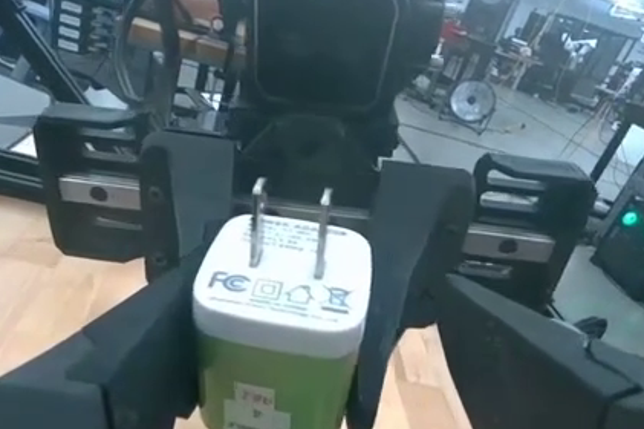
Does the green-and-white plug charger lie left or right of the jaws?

left

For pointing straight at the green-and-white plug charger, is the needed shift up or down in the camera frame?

up

